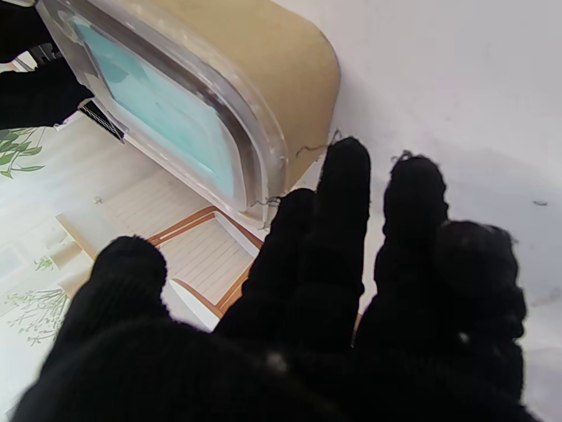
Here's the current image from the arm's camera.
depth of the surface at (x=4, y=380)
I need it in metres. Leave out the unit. 0.420
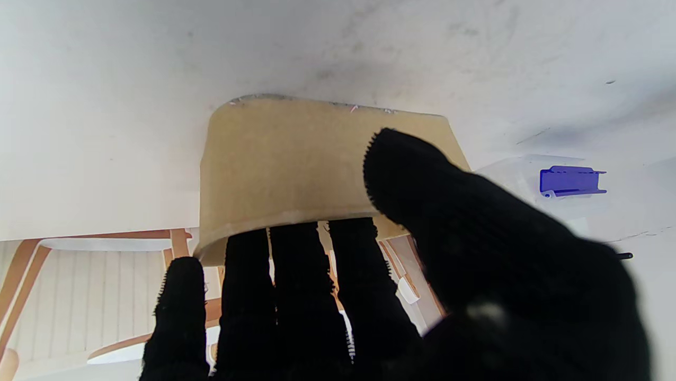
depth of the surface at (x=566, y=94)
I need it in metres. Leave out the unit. 0.186
